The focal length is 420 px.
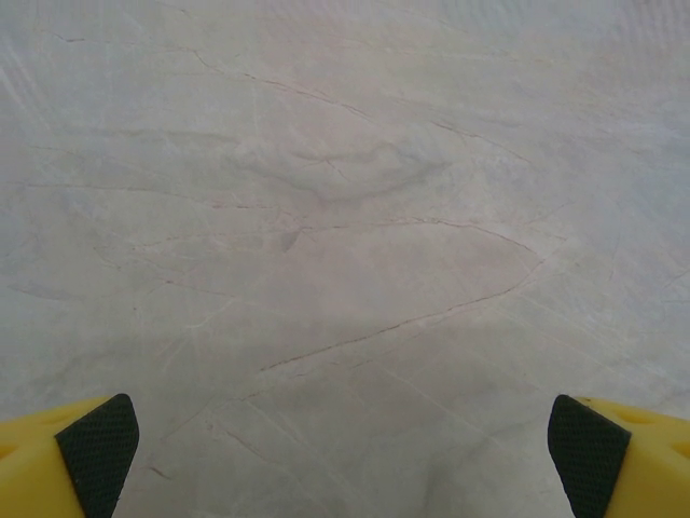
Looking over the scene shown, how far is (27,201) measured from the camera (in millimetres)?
167

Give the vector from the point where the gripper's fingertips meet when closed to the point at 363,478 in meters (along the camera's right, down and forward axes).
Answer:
(0.006, 0.028, 0.030)

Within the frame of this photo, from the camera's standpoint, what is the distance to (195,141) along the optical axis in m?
0.193

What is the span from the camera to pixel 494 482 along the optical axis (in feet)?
0.409

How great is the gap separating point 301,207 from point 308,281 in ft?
0.116

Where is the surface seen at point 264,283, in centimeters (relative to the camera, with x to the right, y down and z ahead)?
(-2.7, 0.8, 15.5)

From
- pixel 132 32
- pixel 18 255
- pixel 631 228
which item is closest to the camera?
pixel 18 255

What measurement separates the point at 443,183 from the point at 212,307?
113 mm

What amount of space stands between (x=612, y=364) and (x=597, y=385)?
1.2 cm

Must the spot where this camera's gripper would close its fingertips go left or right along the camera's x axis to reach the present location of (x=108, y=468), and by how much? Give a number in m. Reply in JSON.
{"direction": "left", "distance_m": 0.046}

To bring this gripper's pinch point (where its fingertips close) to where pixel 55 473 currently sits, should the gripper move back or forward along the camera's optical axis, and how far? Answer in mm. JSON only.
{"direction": "back", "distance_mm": 25}

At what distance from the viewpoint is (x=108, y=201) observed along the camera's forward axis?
170 millimetres

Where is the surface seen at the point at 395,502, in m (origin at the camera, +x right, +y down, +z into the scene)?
(0.016, 0.069, 0.120)

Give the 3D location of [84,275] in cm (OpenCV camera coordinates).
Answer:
(-9.1, 0.6, 15.1)

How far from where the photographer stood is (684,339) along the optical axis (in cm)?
15.7

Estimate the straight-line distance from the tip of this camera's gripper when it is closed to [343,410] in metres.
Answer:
0.042

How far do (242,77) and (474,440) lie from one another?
0.201 metres

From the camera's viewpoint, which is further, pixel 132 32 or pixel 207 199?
pixel 132 32

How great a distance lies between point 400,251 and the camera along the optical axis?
0.552 ft

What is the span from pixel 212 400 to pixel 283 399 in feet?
0.071

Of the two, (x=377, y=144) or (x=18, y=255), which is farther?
(x=377, y=144)

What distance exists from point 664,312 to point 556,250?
0.148ft

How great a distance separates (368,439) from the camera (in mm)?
129

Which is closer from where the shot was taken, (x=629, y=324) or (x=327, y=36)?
(x=629, y=324)

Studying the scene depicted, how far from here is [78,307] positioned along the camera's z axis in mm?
144

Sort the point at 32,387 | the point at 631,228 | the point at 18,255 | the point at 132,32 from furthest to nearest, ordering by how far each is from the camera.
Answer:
1. the point at 132,32
2. the point at 631,228
3. the point at 18,255
4. the point at 32,387

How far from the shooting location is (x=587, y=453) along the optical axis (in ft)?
0.262
